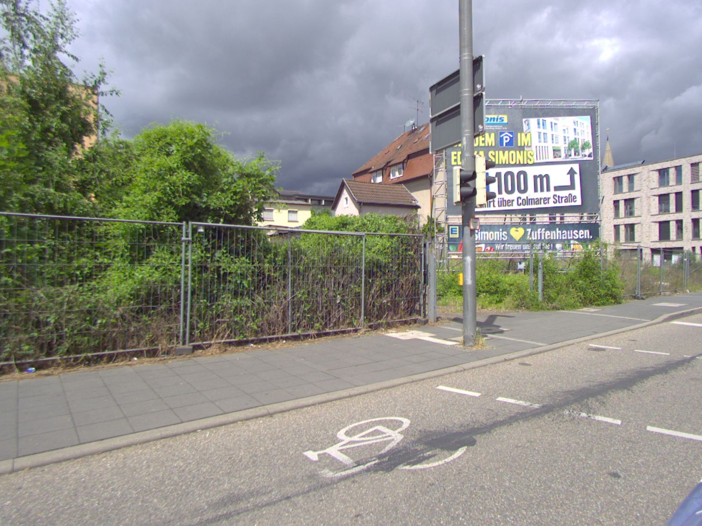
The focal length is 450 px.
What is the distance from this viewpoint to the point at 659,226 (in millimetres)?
58221

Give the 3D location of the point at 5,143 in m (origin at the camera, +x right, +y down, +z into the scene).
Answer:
(-5.57, -1.84, 7.25)

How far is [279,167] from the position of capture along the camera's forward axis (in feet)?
26.8

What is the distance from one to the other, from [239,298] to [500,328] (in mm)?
5447

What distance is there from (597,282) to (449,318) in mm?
6561

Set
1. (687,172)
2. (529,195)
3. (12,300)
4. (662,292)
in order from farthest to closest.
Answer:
(687,172) > (662,292) > (529,195) > (12,300)

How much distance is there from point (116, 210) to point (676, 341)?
34.1ft

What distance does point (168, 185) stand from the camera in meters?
7.43

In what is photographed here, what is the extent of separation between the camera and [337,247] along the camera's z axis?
29.3 ft

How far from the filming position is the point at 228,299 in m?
7.34

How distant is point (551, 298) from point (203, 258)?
414 inches

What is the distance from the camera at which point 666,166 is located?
5770 centimetres

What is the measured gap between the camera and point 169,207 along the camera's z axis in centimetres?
729

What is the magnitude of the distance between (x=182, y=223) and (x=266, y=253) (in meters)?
1.55

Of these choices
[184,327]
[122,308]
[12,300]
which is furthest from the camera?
[184,327]

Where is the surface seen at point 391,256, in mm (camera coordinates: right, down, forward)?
(908, -133, 9944)

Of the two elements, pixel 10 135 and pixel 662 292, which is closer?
pixel 10 135

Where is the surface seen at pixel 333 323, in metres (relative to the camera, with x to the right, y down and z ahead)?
(-0.34, 1.11, 8.59)

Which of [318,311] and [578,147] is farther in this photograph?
[578,147]

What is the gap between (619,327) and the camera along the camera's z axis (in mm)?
9810

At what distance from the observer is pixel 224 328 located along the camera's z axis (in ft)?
24.3

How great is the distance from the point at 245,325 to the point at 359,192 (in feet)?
73.5

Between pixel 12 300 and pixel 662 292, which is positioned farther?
pixel 662 292
